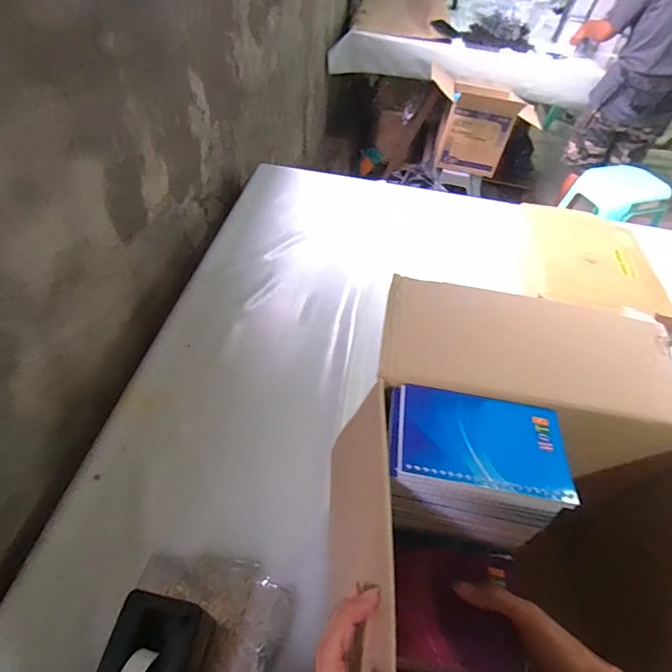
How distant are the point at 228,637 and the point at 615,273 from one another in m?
0.884

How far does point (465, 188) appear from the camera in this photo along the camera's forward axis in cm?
189.5

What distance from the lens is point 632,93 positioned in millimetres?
1664

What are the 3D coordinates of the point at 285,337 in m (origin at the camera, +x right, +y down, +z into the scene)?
(-0.088, 0.002, 0.735)

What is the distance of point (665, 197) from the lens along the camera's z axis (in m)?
1.515

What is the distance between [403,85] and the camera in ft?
6.933

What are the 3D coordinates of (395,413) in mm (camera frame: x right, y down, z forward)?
(48, 63, 344)

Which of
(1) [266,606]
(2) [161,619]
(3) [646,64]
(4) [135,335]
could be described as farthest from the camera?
(3) [646,64]

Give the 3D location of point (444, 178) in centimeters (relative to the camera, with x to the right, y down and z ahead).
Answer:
(50.2, -72.7, 194.4)

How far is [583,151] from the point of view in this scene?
74.63 inches

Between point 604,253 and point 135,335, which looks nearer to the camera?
point 135,335

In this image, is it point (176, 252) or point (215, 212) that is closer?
point (176, 252)

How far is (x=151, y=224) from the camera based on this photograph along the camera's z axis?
78.2 centimetres

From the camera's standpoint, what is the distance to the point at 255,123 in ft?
4.100

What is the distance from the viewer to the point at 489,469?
1.037ft

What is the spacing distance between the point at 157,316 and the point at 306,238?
0.359 m

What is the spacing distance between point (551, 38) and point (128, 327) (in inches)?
95.04

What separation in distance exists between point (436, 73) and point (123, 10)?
4.948 ft

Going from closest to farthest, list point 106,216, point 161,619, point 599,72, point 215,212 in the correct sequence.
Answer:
point 161,619 < point 106,216 < point 215,212 < point 599,72

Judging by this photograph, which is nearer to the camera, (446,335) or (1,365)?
(446,335)

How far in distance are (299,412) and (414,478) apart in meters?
0.346

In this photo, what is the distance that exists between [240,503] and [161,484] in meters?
0.108

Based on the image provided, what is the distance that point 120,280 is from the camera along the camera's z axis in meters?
0.685
